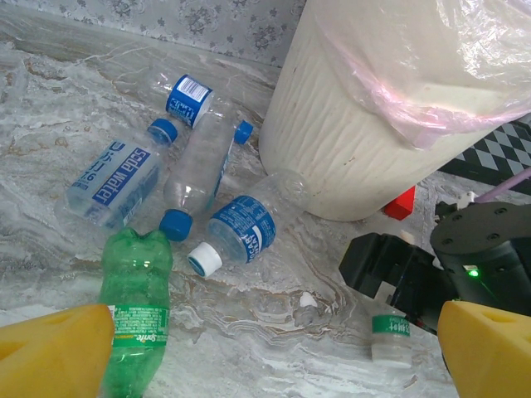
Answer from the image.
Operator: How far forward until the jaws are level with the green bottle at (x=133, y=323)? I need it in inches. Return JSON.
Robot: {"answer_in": 4.6}
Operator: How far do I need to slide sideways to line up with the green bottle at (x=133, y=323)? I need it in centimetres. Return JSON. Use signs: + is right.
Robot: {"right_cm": -11.0}
